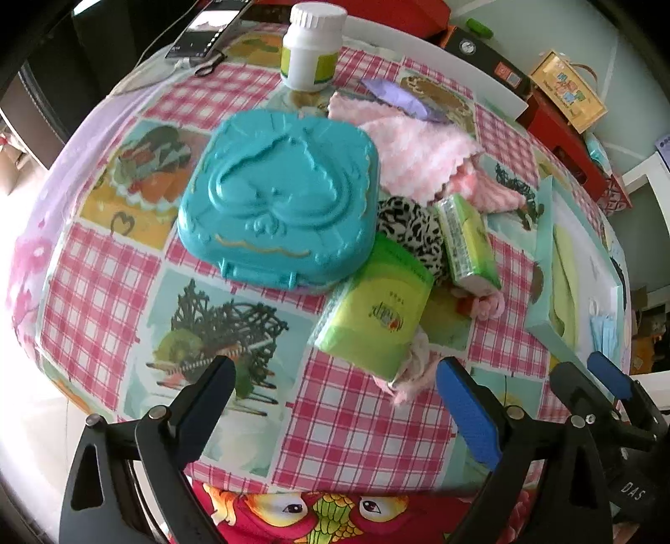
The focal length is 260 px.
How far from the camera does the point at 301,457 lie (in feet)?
0.459

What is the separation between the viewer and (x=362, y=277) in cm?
11.8

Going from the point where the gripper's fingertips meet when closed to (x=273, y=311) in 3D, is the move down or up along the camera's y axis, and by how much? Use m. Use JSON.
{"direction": "up", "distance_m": 0.019}

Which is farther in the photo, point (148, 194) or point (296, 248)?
point (148, 194)

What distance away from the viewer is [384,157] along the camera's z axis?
201mm

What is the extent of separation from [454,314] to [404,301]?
8.8 cm

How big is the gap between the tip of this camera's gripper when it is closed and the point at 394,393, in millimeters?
46

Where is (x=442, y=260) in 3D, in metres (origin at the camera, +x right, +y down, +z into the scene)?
(0.072, -0.018, 0.159)

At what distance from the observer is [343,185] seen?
0.308 ft

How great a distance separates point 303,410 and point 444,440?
0.366 feet

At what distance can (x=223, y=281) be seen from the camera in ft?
0.536

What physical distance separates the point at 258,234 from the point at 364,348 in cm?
6.8

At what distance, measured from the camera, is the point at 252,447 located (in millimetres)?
137

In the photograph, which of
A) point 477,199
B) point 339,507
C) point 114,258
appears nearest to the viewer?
point 339,507

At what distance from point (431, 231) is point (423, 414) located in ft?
0.425

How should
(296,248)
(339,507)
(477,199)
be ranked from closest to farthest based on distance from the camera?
1. (296,248)
2. (339,507)
3. (477,199)

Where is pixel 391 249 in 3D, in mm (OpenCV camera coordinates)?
(29, -19, 125)

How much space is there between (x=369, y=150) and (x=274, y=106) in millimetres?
173

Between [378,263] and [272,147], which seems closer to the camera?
[272,147]

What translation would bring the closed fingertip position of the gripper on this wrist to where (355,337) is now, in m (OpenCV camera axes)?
(0.010, -0.012, -0.017)

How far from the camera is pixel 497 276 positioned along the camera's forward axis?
0.495 ft

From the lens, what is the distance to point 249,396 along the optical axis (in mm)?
146

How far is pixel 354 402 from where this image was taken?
0.518 feet

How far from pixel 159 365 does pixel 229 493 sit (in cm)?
10.3

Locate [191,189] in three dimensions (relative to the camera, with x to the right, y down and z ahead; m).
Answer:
(-0.056, -0.039, 0.086)

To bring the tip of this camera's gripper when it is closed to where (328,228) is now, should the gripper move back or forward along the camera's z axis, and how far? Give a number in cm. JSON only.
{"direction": "back", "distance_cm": 3.9}

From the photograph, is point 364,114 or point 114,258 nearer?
point 114,258
